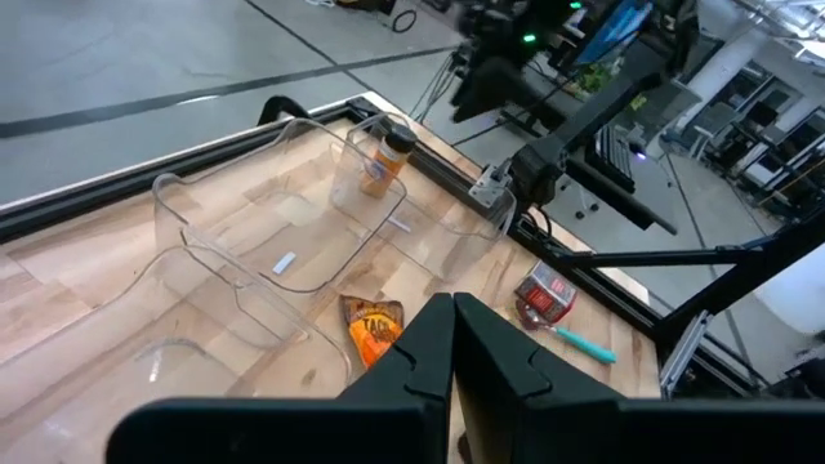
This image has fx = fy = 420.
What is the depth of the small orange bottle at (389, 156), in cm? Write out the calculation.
Physical size ≈ 11.6 cm
Opposite edges: (369, 193), (407, 127)
Size in pixels = √((407 − 369)² + (193 − 127)²) = 76 px
Depth = focal length × physical size ÷ size in pixels = 420 × 11.6 ÷ 76 = 64.1 cm
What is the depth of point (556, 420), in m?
0.048
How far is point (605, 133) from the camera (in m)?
1.353
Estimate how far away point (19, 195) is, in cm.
130.4
